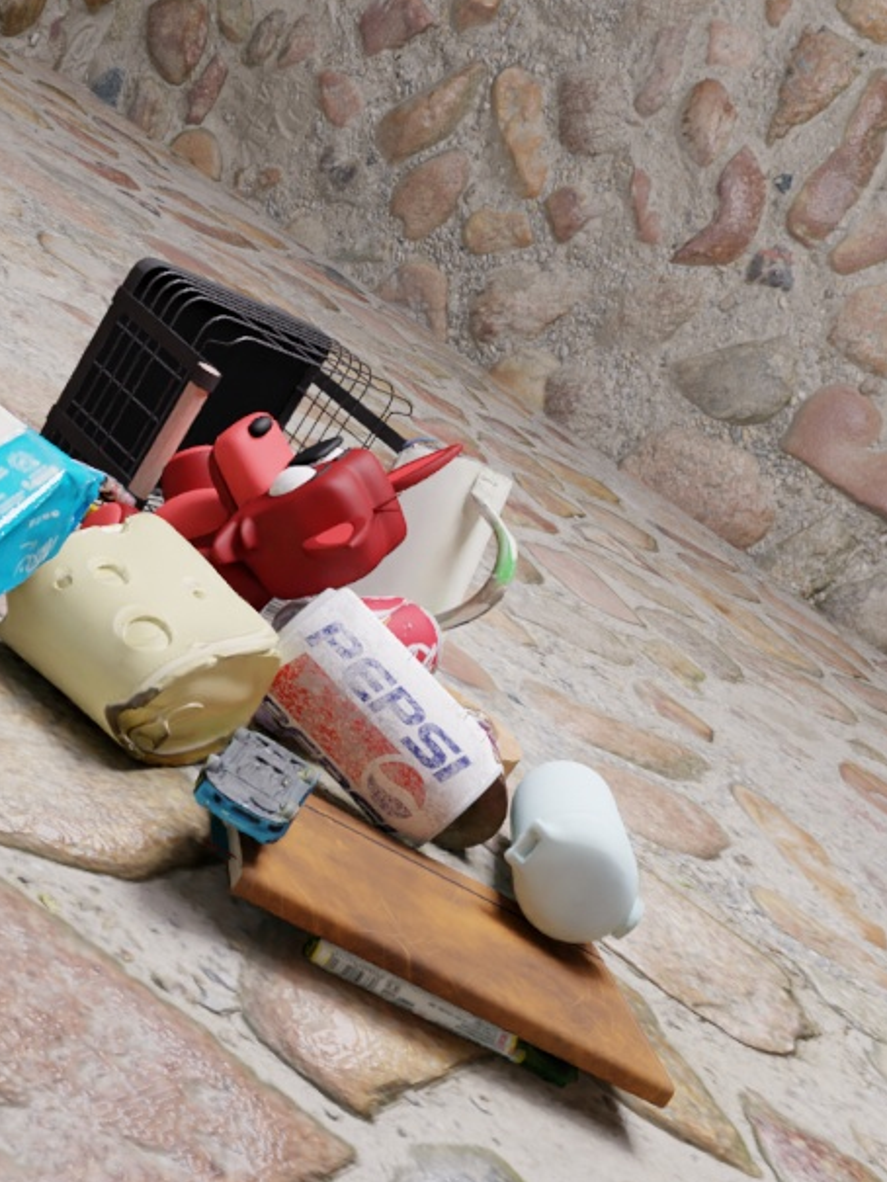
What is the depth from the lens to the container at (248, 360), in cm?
126.9
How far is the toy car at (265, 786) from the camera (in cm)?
83.1
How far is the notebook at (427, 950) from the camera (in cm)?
89.4
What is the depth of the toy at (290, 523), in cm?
106.5
